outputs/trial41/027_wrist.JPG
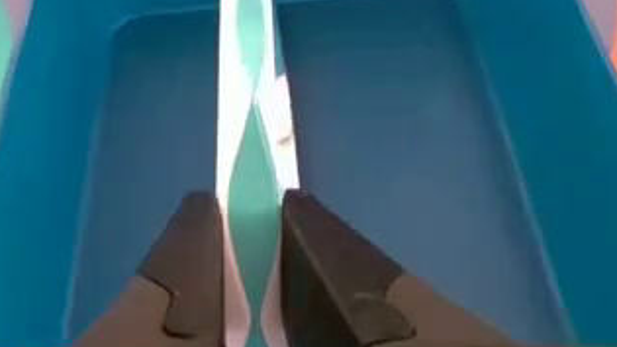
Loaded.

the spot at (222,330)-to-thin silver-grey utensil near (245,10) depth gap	1.3 inches
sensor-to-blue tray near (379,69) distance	11.1 inches
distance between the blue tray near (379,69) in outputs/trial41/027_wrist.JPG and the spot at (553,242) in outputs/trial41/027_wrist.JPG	3.8 inches
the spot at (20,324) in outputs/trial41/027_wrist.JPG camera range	7.4 inches
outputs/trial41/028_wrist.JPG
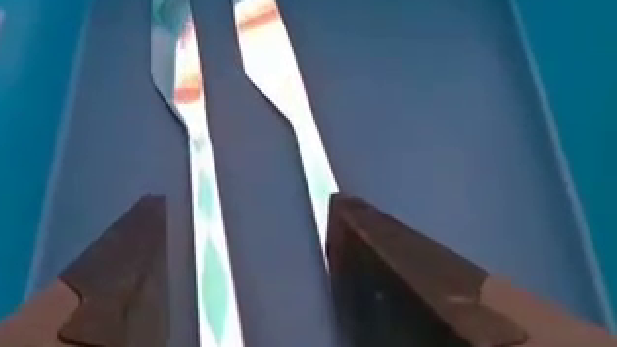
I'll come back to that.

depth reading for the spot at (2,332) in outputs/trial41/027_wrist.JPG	6.9 inches
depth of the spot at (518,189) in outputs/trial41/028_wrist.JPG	8.6 inches
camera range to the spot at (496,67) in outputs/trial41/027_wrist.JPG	10.7 inches
